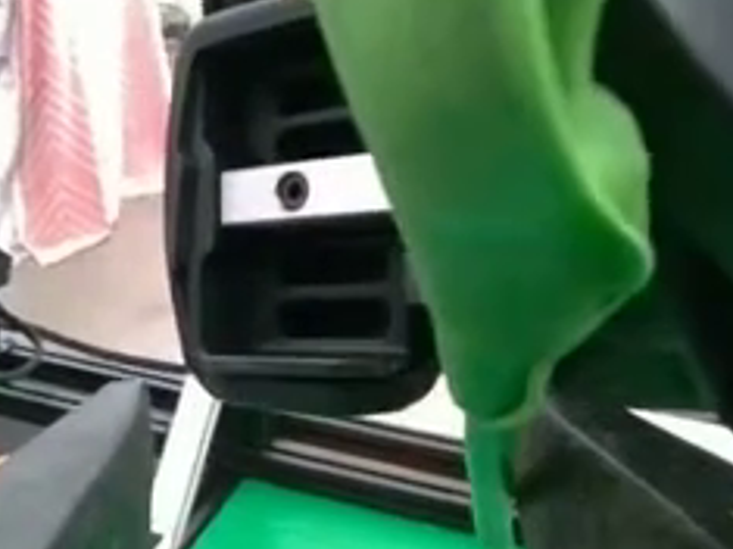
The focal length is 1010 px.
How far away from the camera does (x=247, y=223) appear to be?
0.15 m

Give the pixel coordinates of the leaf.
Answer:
(506, 110)

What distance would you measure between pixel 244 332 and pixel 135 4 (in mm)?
3503

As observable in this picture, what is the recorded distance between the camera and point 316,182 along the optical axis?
0.483 feet

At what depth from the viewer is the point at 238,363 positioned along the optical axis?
5.90 inches

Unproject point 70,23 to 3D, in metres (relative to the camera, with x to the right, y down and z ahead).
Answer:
(-0.940, -0.797, 3.104)

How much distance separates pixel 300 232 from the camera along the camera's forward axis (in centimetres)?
15.3

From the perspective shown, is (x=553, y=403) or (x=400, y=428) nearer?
(x=553, y=403)

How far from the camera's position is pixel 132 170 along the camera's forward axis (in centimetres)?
363.3

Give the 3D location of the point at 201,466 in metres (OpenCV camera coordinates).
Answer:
(-0.103, 0.118, 0.619)

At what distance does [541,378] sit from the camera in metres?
0.10

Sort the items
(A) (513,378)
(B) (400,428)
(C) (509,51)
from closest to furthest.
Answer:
(C) (509,51) → (A) (513,378) → (B) (400,428)

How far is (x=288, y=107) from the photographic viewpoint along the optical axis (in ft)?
0.51

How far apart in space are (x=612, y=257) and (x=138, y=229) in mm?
3623

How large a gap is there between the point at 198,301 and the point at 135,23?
138.14 inches

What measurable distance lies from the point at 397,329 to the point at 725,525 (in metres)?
0.08

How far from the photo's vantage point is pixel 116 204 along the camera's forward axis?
11.531 feet

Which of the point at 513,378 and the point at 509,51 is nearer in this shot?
the point at 509,51
